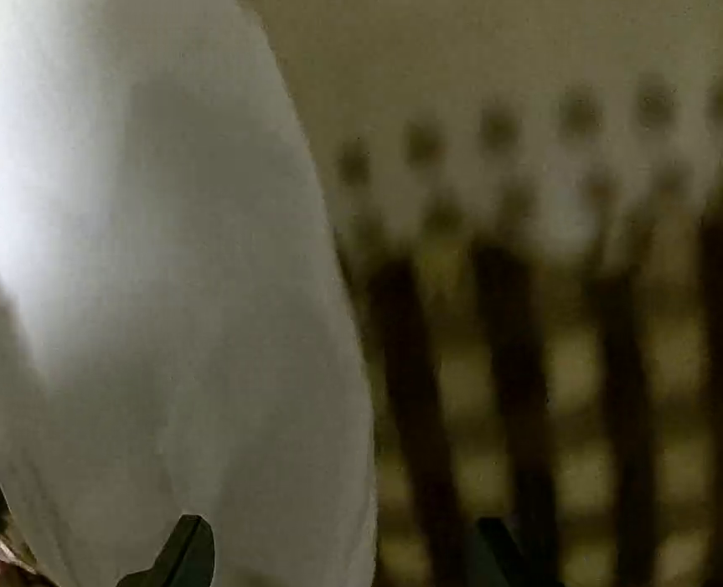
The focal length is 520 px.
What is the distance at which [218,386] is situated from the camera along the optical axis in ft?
0.473

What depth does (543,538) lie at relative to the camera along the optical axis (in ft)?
0.385

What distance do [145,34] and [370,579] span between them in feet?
0.589

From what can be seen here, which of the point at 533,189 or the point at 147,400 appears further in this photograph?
the point at 147,400

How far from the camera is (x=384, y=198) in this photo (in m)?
0.119

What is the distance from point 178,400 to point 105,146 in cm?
8.4

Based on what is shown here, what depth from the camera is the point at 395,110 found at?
0.114 metres

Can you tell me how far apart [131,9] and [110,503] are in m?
0.178

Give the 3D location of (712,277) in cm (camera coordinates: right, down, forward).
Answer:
(7.7, -0.7, 9.5)

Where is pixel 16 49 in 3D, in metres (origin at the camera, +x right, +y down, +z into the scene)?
(-0.128, -0.102, 0.150)

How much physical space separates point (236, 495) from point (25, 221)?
12.6 centimetres

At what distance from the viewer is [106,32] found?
0.137 metres

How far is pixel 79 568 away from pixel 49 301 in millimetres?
127

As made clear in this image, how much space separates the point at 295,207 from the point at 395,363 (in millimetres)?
46

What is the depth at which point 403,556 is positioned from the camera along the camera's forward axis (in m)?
0.134

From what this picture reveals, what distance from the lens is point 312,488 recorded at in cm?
13.8

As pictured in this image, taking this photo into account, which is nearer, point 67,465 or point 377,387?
point 377,387

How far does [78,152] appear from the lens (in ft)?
0.484

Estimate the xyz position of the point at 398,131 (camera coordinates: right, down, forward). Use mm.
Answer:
(9, -38, 115)

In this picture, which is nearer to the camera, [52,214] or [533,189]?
[533,189]

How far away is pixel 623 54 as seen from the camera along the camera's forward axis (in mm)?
94
